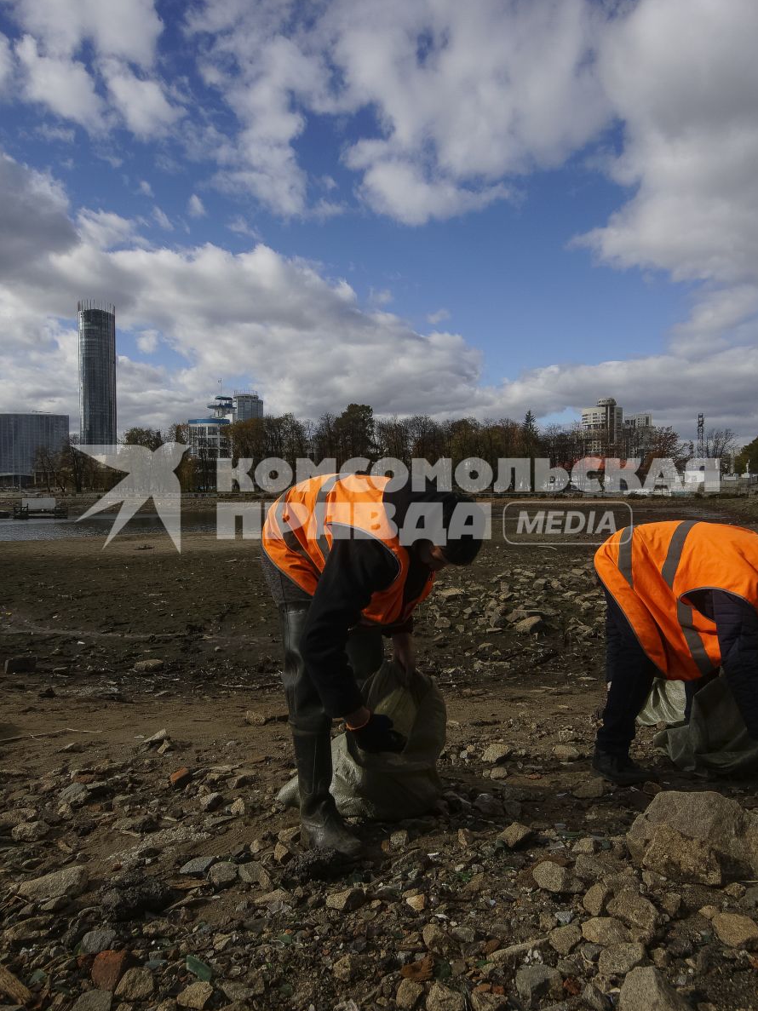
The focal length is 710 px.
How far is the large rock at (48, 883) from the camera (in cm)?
242.2
